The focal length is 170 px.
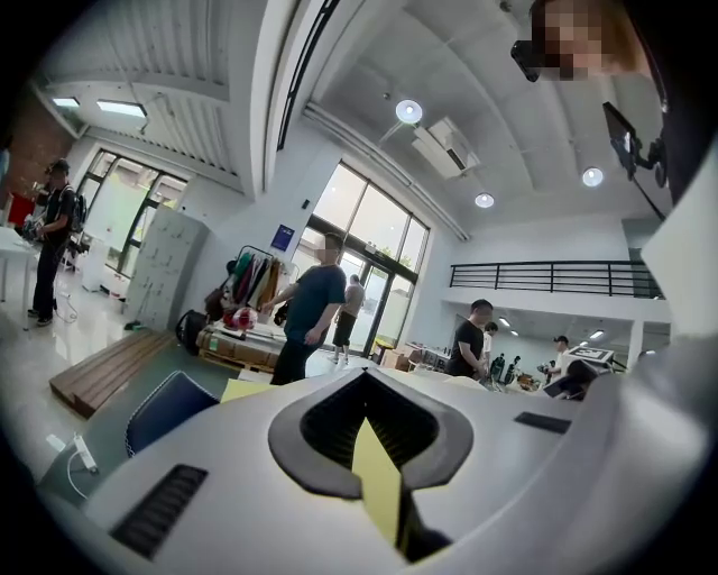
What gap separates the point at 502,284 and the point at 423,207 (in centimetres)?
319.4

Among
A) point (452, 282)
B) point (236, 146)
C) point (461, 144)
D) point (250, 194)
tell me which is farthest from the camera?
point (452, 282)

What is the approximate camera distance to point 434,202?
4347mm

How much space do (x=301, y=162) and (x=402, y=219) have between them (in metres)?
3.095

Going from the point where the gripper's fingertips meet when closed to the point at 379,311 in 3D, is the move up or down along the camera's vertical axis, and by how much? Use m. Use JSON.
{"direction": "down", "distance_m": 0.606}

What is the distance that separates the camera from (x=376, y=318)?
4.342 metres

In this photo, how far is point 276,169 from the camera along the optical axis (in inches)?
108.46

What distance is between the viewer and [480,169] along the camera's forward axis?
11.919ft

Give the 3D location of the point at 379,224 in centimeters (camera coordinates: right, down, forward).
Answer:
(48.9, -165.7, 435.4)

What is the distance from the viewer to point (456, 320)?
18.658 ft

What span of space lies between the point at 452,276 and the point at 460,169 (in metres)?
3.418

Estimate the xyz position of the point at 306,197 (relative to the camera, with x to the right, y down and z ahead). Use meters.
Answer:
(-1.098, -1.802, 3.121)

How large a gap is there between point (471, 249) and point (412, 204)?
2.533 meters

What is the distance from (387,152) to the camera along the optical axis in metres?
3.736

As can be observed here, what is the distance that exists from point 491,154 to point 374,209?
3.532 m

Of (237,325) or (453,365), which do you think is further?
(237,325)

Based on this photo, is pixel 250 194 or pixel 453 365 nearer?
pixel 453 365

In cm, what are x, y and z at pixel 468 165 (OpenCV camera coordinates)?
(251.4, -284.1, 311.5)

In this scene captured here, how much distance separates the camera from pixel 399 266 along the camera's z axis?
464.3 cm

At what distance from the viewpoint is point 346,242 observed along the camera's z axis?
3.828 m

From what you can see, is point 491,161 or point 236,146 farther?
point 491,161

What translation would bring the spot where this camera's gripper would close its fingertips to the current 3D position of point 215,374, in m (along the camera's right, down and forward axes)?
(-1.513, 0.861, 1.218)

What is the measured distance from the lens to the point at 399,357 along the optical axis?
3.498 metres

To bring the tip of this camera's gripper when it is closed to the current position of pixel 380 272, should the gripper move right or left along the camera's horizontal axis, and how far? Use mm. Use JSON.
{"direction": "right", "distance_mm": 503}

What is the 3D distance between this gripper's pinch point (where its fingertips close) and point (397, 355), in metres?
3.787

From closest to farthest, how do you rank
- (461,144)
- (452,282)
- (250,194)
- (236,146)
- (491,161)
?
1. (236,146)
2. (250,194)
3. (461,144)
4. (491,161)
5. (452,282)

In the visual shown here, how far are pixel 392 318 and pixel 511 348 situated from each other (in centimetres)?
522.0
